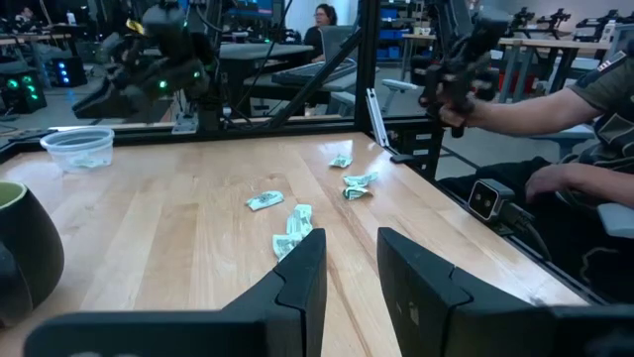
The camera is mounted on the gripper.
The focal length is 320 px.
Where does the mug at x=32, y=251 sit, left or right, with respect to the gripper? left
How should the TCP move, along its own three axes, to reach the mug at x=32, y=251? 243 mm to the left, 85 mm down and 125 mm forward
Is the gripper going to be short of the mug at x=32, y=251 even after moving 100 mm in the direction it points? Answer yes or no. yes
